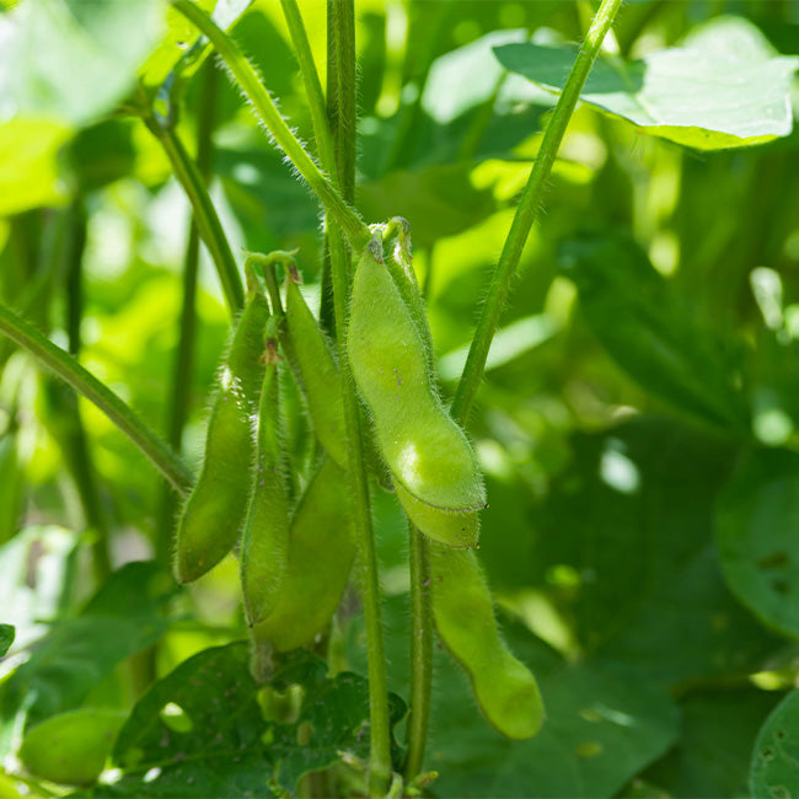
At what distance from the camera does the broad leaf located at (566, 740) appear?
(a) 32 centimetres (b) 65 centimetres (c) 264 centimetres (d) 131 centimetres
(a) 32 centimetres
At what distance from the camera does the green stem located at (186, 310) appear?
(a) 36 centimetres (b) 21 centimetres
(a) 36 centimetres
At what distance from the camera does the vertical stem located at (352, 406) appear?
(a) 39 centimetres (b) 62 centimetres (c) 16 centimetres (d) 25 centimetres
(d) 25 centimetres
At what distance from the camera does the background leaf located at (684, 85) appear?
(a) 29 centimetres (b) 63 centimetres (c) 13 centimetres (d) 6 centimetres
(a) 29 centimetres
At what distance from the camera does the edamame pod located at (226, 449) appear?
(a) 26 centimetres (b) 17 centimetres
(a) 26 centimetres
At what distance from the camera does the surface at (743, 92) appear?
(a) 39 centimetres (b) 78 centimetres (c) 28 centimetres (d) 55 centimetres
(c) 28 centimetres
